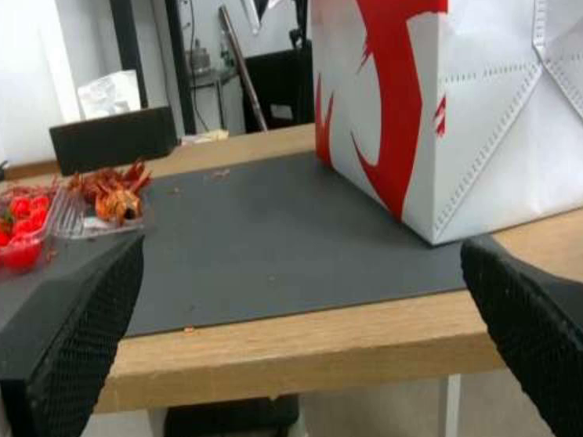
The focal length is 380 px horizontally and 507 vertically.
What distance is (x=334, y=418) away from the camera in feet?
4.05

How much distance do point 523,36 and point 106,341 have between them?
1.000 ft

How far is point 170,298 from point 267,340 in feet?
0.32

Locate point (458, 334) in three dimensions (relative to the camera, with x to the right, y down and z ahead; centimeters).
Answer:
(8.9, 4.6, 20.7)

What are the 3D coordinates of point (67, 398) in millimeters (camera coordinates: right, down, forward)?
(-47, 28, 76)

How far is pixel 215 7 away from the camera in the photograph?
2.67 meters

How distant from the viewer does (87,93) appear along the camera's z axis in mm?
772

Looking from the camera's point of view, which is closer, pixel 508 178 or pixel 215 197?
pixel 508 178

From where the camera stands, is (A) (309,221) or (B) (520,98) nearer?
(B) (520,98)

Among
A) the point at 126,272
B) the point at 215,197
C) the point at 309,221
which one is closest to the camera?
the point at 126,272

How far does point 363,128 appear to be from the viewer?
0.39m

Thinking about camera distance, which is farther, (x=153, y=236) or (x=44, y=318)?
(x=153, y=236)

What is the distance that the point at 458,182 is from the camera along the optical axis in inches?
11.33

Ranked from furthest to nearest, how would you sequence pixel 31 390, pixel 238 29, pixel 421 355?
1. pixel 238 29
2. pixel 421 355
3. pixel 31 390

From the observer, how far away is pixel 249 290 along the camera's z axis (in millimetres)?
276

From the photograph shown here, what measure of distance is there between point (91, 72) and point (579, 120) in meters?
0.95

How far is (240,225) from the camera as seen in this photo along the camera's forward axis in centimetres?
38.8

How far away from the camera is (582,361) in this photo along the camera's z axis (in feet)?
0.26

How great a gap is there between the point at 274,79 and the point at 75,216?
2405 mm

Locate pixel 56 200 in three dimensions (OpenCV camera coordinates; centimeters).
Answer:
(-30.4, -1.7, 47.2)

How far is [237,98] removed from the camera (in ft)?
8.73

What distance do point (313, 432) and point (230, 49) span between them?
203.2 cm

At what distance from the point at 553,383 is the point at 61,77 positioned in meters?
0.95
